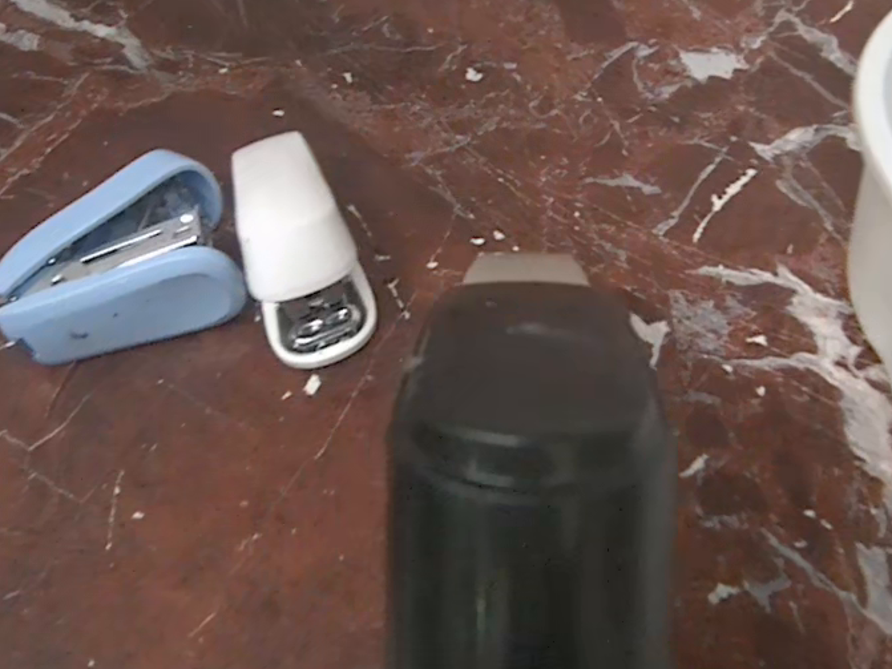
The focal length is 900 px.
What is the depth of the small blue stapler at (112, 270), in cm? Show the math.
Real size ≈ 4.1 cm
Edge pixels: (93, 189), (131, 346)
Size in the image = √((131 − 93)² + (346 − 189)²) = 162 px
Distance = focal length × real size / size in the image = 900 × 4.1 / 162 = 22.8 cm
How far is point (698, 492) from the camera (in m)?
0.21
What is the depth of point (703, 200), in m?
0.26
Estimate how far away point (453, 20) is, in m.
0.32
